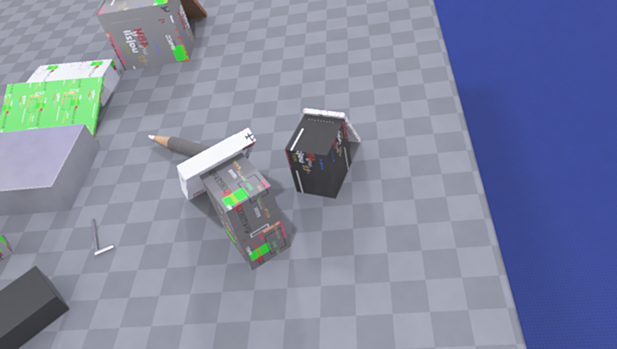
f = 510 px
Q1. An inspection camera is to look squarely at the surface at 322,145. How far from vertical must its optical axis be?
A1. 0 degrees

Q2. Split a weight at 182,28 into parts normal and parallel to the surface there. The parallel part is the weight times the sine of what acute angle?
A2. 90 degrees

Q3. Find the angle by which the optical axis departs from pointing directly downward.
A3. 45 degrees

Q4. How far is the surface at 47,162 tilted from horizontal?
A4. 0 degrees

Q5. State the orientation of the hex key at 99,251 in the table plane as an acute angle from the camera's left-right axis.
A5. 67 degrees

